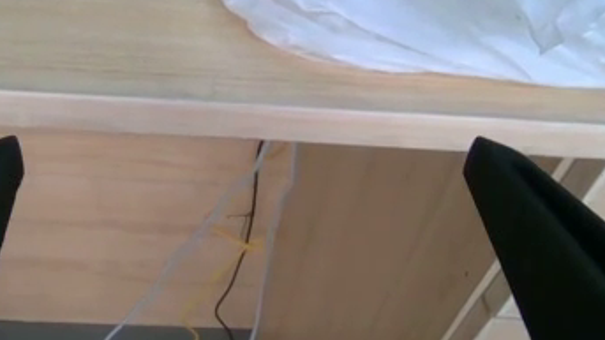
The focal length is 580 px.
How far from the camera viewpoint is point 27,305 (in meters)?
1.076

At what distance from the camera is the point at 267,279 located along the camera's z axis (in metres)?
1.023

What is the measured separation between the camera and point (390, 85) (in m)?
0.266

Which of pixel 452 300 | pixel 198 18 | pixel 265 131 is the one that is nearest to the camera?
pixel 265 131

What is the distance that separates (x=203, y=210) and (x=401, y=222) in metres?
0.499

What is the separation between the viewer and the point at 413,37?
26.1 cm

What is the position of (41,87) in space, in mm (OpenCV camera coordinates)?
(-106, -34, 225)

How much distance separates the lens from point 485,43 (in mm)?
257

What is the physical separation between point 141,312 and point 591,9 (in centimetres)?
105.6

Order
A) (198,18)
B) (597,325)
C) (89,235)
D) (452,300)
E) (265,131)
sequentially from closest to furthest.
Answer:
(597,325), (265,131), (198,18), (452,300), (89,235)

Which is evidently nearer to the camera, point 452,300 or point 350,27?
point 350,27

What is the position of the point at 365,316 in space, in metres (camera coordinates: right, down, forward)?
(0.060, 0.142, 0.577)

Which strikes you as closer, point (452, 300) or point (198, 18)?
point (198, 18)

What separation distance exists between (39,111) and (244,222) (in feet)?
2.432

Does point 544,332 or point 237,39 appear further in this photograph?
point 237,39

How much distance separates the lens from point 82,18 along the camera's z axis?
269mm

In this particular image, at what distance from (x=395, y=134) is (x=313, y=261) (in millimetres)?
519

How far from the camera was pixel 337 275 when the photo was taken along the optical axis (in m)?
0.664

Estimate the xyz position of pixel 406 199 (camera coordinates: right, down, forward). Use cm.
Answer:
(8.4, 2.5, 50.0)

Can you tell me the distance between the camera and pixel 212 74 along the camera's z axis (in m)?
0.251

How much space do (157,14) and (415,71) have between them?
126 millimetres

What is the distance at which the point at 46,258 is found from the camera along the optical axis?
0.986m

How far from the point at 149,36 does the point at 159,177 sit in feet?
2.104
